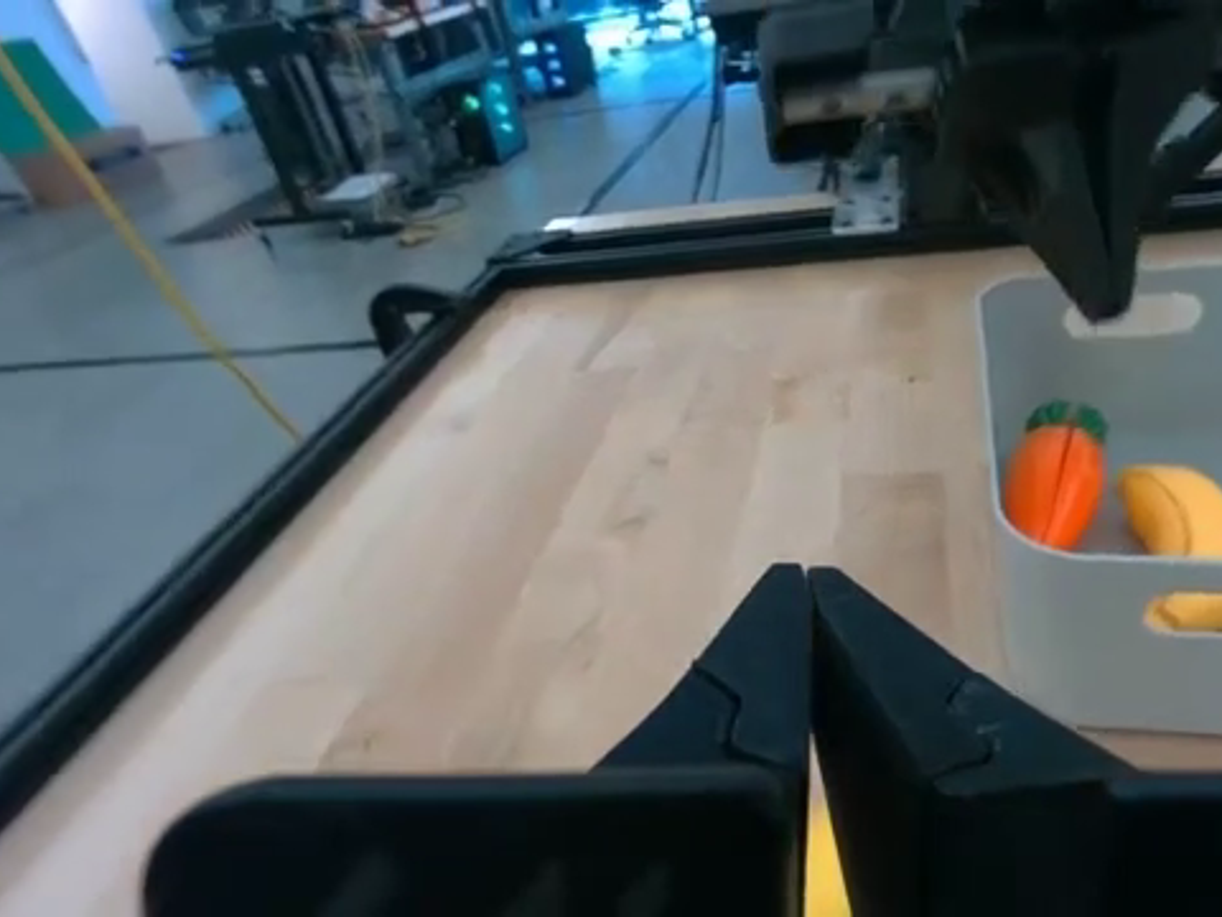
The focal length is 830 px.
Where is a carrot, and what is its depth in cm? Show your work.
Location: (1055, 462)
Edges: (1012, 460), (1100, 485)
Apparent size = √((1100 - 1012)² + (485 - 460)²) = 91 px
Physical size ≈ 3.4 cm
Distance from the camera = focal length × physical size / apparent size = 830 × 3.4 / 91 = 31.0 cm
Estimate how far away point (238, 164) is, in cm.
496.6
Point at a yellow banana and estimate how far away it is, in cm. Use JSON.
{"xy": [1185, 520], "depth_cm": 29.2}
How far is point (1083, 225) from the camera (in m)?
0.230
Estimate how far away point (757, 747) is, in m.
0.061
